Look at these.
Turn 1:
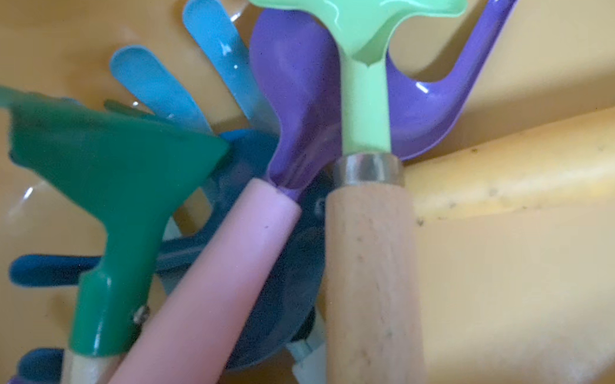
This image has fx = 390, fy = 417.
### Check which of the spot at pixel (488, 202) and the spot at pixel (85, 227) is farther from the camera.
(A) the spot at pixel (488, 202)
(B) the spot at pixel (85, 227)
(B)

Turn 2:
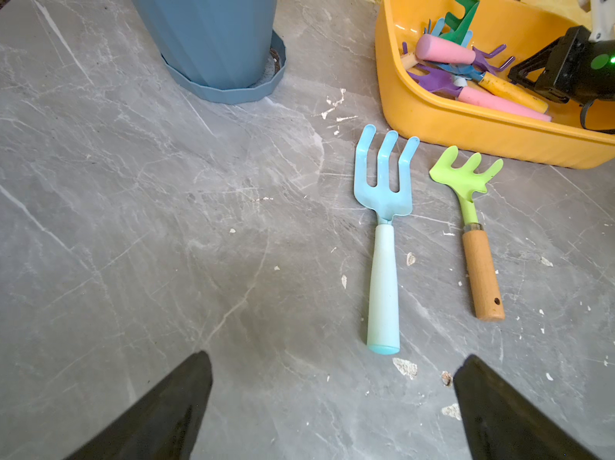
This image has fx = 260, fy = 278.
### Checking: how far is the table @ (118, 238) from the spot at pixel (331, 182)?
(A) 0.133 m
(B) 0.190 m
(B)

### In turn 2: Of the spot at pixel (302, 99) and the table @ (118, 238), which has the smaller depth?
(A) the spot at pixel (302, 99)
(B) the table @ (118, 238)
(B)

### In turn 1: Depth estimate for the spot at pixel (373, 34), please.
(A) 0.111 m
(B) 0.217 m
(A)

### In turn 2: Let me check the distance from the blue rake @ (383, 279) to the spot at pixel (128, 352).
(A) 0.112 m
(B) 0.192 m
(B)

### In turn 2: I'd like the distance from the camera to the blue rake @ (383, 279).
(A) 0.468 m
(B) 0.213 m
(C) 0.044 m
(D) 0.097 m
(B)

